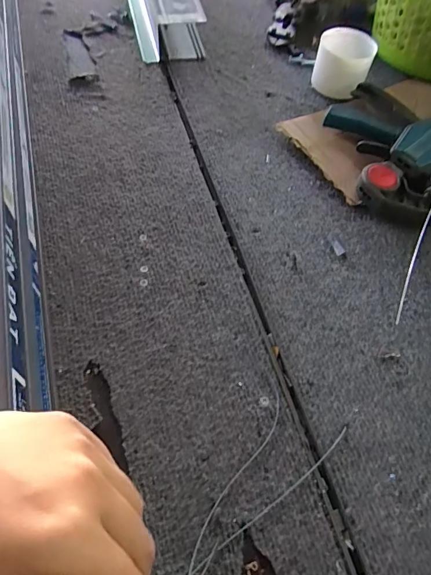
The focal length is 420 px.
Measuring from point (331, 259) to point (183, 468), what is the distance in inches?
8.83

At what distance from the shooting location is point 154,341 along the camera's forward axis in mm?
344

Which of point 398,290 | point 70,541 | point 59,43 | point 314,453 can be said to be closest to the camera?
point 70,541

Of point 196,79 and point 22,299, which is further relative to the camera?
point 196,79

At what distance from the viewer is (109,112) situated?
496 millimetres

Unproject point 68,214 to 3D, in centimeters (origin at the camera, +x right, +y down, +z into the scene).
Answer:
(-14.3, -7.1, 41.3)

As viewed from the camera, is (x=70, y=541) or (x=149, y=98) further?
(x=149, y=98)

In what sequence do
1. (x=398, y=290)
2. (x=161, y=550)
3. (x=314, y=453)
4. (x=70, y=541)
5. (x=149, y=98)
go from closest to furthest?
(x=70, y=541), (x=161, y=550), (x=314, y=453), (x=398, y=290), (x=149, y=98)

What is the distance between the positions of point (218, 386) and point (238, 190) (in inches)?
8.21

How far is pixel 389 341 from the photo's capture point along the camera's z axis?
0.35 meters

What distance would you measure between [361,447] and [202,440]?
0.12m

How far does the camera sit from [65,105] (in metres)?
0.50

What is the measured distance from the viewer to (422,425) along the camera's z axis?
1.048 feet

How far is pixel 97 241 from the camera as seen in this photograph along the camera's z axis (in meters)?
0.40

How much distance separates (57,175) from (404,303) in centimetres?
36.2

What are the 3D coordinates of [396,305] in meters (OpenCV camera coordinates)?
(0.159, 0.016, 0.373)

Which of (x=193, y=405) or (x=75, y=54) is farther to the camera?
(x=75, y=54)

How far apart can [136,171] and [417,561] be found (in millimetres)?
405

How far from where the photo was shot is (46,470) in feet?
0.54

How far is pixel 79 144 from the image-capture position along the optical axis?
0.47 meters

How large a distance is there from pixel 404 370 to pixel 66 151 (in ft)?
1.30

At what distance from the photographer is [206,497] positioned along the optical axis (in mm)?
285

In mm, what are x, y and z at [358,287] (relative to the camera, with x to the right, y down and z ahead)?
(129, 0, 383)
